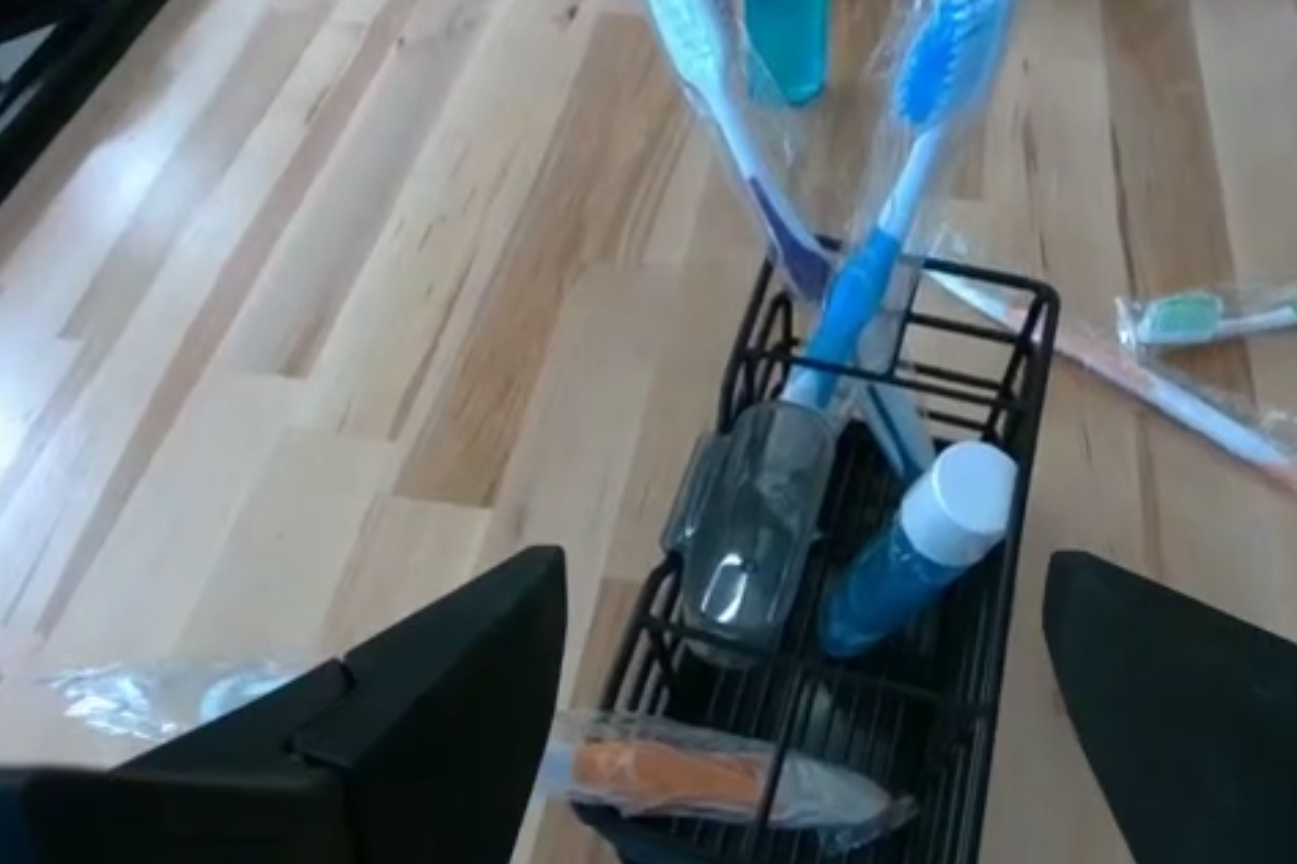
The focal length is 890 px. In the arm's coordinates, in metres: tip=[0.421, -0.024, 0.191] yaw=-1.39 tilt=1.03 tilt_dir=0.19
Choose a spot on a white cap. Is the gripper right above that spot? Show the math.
White cap: at (955, 508)
Spot straight below the gripper: (786, 782)
Offset right in the image ≈ 0.038 m
Offset up in the image ≈ 0.056 m
Image right, in the arm's axes = (cos(yaw), sin(yaw)) = (cos(-1.39), sin(-1.39)) = (0.180, -0.984)
Image up, in the arm's axes = (-sin(yaw), cos(yaw)) = (0.984, 0.180)
Move = offset right * image right + offset up * image up = 0.038 * (0.180, -0.984) + 0.056 * (0.984, 0.180) = (0.062, -0.027) m
New position = tip + move = (0.421, -0.024) + (0.062, -0.027) = (0.483, -0.051) m
Length of the move = sqrt(0.062^2 + (-0.027)^2) = 0.068 m
Lined up (within 0.02 m)? 0.068 >= 0.02, so no
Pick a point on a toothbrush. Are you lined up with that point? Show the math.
Toothbrush: at (1188, 319)
Spot straight below the gripper: (786, 782)
Offset right in the image ≈ 0.156 m
Offset up in the image ≈ 0.187 m
Image right, in the arm's axes = (cos(yaw), sin(yaw)) = (cos(-1.39), sin(-1.39)) = (0.180, -0.984)
Image up, in the arm's axes = (-sin(yaw), cos(yaw)) = (0.984, 0.180)
Move = offset right * image right + offset up * image up = 0.156 * (0.180, -0.984) + 0.187 * (0.984, 0.180) = (0.212, -0.120) m
New position = tip + move = (0.421, -0.024) + (0.212, -0.120) = (0.633, -0.144) m
Length of the move = sqrt(0.212^2 + (-0.120)^2) = 0.244 m
Lined up (within 0.02 m)? 0.244 >= 0.02, so no
